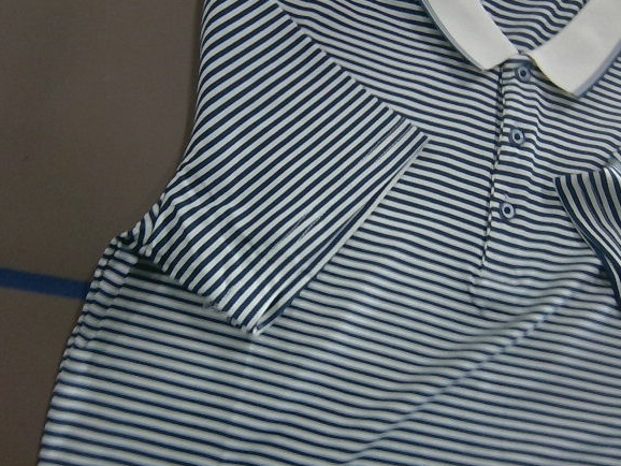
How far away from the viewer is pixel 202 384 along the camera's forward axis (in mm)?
260

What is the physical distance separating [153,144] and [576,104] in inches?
11.25

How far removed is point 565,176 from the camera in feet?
1.05

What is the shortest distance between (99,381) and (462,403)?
195 mm

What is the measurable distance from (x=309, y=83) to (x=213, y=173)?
0.08 meters

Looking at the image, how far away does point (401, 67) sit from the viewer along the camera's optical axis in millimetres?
326

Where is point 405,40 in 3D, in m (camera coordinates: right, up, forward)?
(0.063, 0.128, 0.333)

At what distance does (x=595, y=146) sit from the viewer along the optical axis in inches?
13.42

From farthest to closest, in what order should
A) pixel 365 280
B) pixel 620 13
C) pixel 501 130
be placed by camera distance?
pixel 620 13
pixel 501 130
pixel 365 280

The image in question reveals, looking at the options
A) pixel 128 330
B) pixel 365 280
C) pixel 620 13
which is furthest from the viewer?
pixel 620 13

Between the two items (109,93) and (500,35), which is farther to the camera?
(500,35)

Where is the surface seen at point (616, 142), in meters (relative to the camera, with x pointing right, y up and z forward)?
(0.212, 0.063, 0.345)

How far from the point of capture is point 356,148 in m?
0.30

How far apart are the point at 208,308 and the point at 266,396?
0.184ft

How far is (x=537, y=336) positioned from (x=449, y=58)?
0.615 feet

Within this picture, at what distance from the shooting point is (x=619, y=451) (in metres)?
0.29

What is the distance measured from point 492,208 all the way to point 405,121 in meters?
0.08

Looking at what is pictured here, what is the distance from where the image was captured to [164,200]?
0.882 ft

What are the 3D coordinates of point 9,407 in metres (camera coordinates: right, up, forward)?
(-0.146, -0.085, 0.241)

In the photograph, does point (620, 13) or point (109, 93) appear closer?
point (109, 93)

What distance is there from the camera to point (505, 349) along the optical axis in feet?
0.95

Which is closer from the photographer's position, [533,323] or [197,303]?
[197,303]

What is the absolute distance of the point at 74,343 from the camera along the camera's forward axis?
0.25 m
